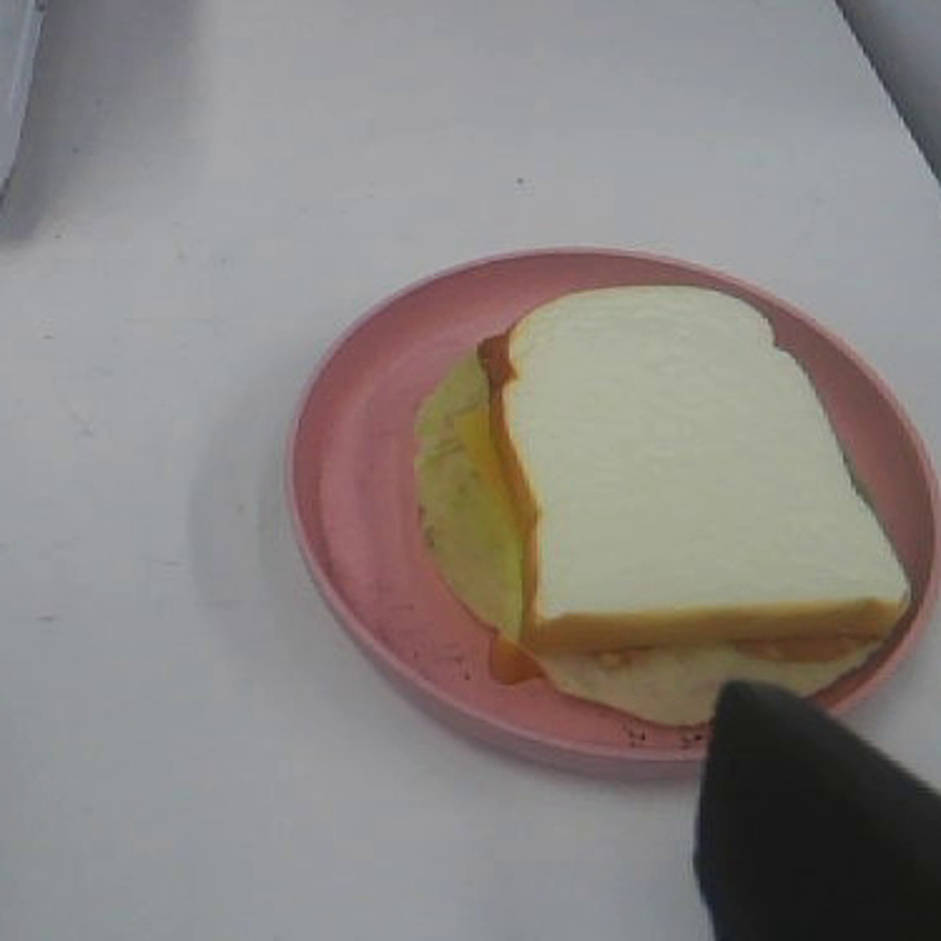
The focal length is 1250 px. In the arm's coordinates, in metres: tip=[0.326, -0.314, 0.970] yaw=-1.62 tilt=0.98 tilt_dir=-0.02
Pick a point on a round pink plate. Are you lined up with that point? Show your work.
Round pink plate: pixel (350, 528)
Spot straight below the gripper: below the picture
Offset right in the picture ≈ 0.005 m
Offset up in the picture ≈ 0.179 m
Picture right, in the arm's axes = (cos(yaw), sin(yaw)) = (cos(-1.62), sin(-1.62)) = (-0.049, -0.999)
Picture up, in the arm's axes = (-sin(yaw), cos(yaw)) = (0.999, -0.049)
Move = offset right × picture right + offset up × picture up = 0.005 × (-0.049, -0.999) + 0.179 × (0.999, -0.049) = (0.179, -0.014) m
Goal = tip + move = (0.326, -0.314) + (0.179, -0.014) = (0.505, -0.328) m
Distance to move = √(0.179² + (-0.014)²) = 0.180 m
Lined up (within 0.02 m)? 0.180 ≥ 0.02, so no
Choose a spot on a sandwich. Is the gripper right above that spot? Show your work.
Sandwich: pixel (683, 485)
Spot straight below the gripper: below the picture
Offset right in the picture ≈ 0.104 m
Offset up in the picture ≈ 0.162 m
Picture right, in the arm's axes = (cos(yaw), sin(yaw)) = (cos(-1.62), sin(-1.62)) = (-0.049, -0.999)
Picture up, in the arm's axes = (-sin(yaw), cos(yaw)) = (0.999, -0.049)
Move = offset right × picture right + offset up × picture up = 0.104 × (-0.049, -0.999) + 0.162 × (0.999, -0.049) = (0.157, -0.112) m
Goal = tip + move = (0.326, -0.314) + (0.157, -0.112) = (0.483, -0.426) m
Distance to move = √(0.157² + (-0.112)²) = 0.193 m
Lined up (within 0.02 m)? 0.193 ≥ 0.02, so no
